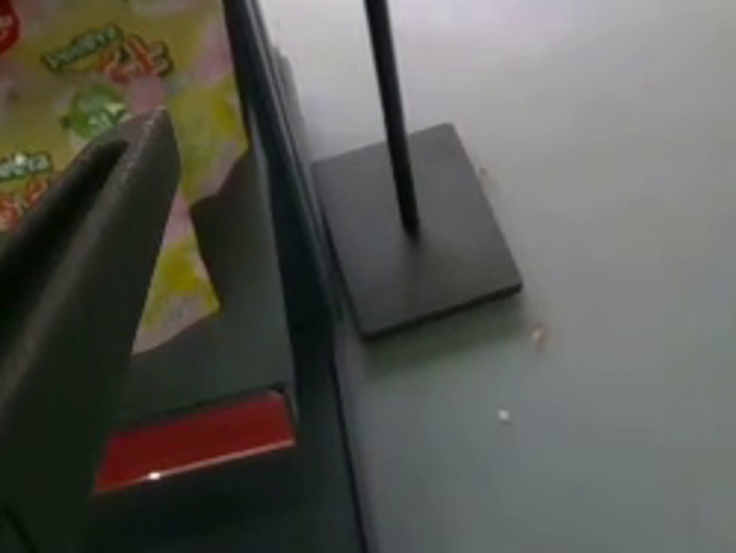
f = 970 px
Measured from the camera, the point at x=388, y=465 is 45 in away.
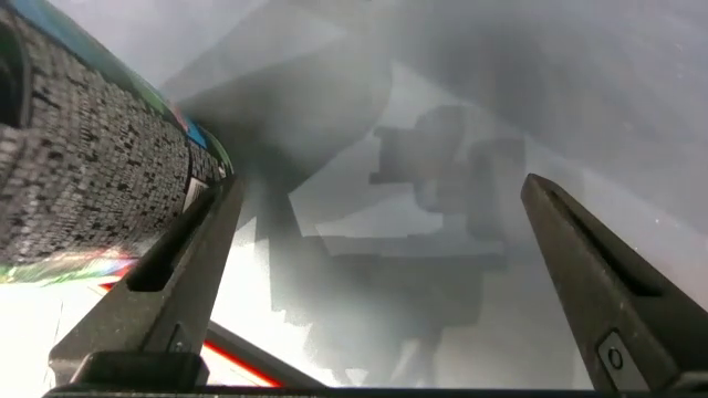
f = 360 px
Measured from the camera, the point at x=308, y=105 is 6 in away.
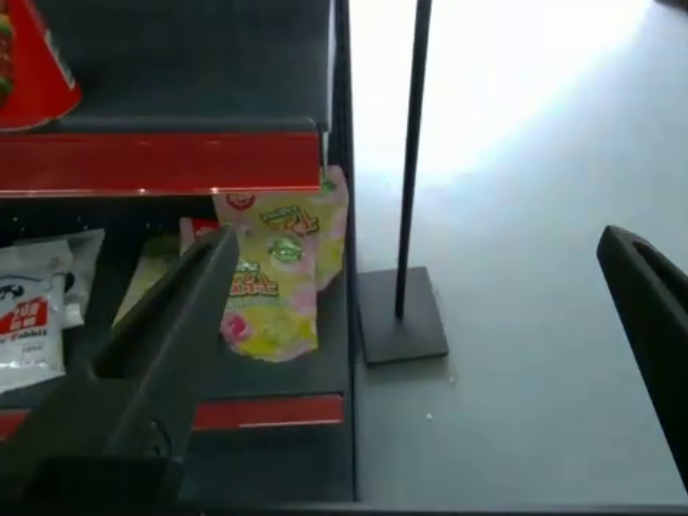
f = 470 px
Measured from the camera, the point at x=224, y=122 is 12 in away.
